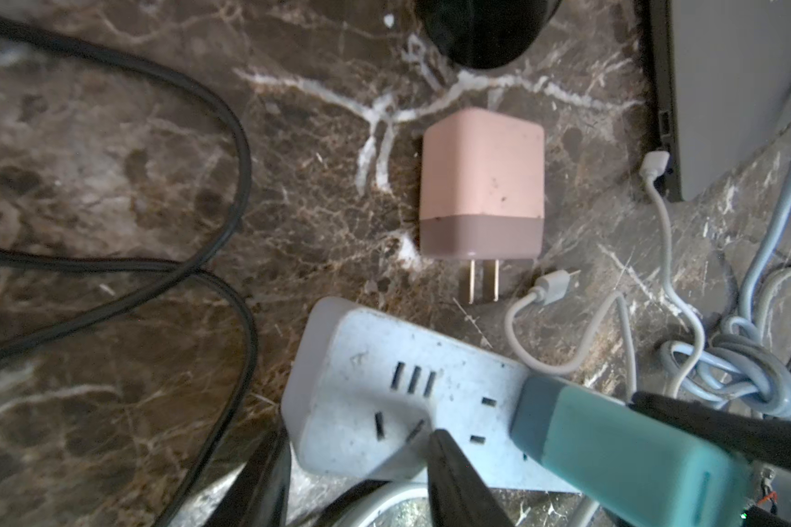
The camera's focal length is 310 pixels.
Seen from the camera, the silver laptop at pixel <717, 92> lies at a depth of 19.8 cm.
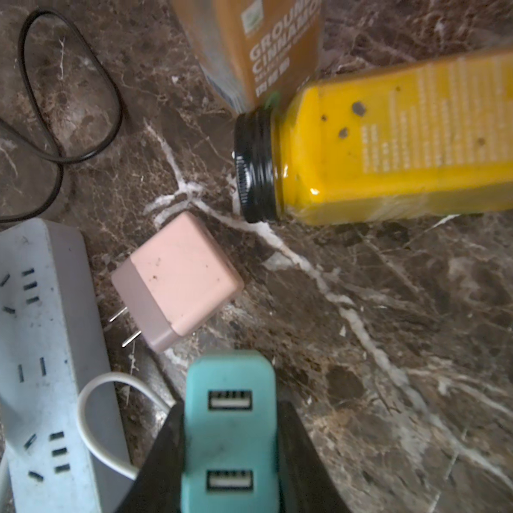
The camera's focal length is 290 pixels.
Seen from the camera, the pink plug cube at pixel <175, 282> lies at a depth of 12.2 cm.
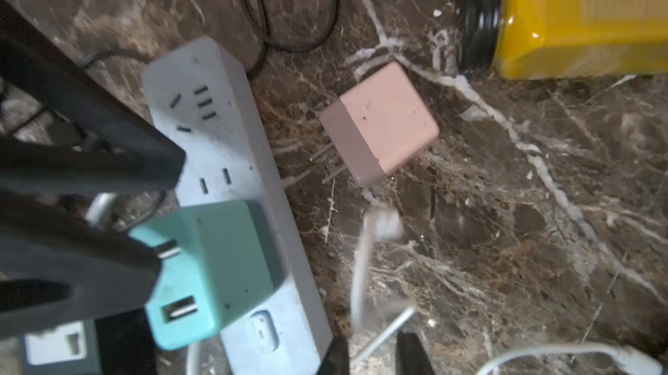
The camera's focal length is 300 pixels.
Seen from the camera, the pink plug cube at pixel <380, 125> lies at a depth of 13.9 cm.
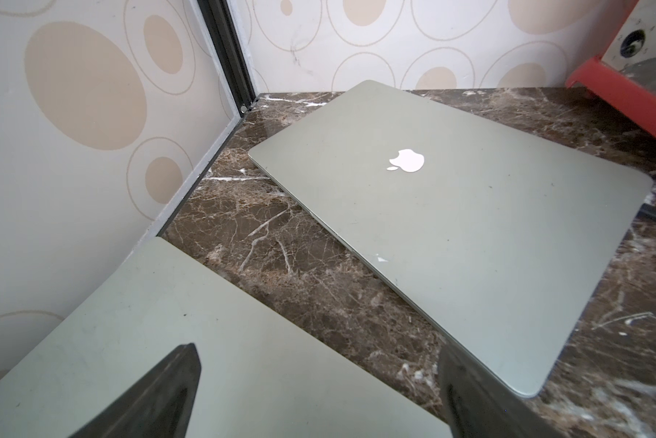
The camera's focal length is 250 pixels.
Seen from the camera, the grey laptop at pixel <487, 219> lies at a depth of 18.9 cm.
